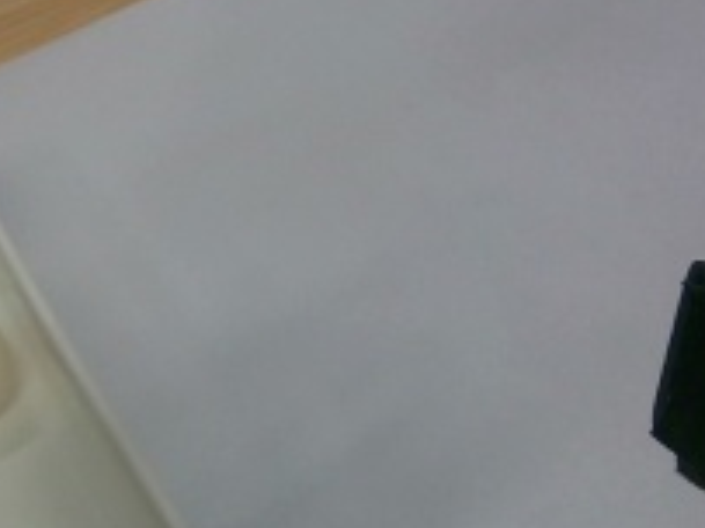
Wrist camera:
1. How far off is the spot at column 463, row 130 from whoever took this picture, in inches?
14.2 in
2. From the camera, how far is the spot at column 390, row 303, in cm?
30.3 cm
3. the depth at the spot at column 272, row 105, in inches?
14.1 in
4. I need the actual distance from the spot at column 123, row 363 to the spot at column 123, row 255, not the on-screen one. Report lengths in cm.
5.0 cm
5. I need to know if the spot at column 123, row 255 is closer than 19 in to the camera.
yes
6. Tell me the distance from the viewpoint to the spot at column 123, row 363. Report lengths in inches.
10.8 in
